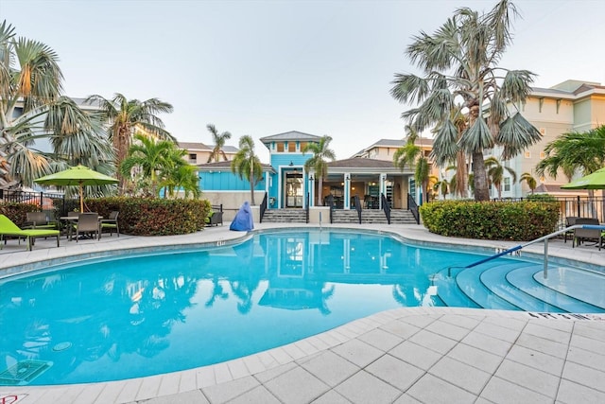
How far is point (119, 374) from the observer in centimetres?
254

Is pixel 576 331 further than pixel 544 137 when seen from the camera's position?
No

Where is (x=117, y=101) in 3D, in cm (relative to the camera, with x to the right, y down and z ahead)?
(-965, -523, 1406)

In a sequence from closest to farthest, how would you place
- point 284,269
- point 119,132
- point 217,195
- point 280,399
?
point 280,399 → point 284,269 → point 119,132 → point 217,195

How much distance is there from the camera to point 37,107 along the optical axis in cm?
998

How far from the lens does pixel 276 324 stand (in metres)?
3.68

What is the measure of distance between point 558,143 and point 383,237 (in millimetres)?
7115

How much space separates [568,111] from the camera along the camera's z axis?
74.5ft

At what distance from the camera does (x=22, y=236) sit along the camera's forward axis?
23.8 ft

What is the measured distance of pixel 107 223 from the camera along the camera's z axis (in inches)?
427

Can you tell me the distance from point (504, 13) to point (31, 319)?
1440 centimetres

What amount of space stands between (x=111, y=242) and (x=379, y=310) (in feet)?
28.2

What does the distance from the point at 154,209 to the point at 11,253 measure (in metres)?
4.14

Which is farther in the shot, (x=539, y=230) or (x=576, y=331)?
(x=539, y=230)

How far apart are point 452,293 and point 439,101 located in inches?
315

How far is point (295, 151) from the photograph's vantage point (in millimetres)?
21984

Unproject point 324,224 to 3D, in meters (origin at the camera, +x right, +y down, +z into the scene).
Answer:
(1.34, 1.36, 16.20)

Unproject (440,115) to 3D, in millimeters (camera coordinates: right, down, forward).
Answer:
(5234, -3273, 10250)

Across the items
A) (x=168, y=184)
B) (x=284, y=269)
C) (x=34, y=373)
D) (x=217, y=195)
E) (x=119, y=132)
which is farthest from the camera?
(x=217, y=195)

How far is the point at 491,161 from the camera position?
20562 millimetres

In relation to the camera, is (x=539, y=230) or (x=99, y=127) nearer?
(x=539, y=230)

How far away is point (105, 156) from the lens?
1109 cm

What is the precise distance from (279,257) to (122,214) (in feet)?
23.3
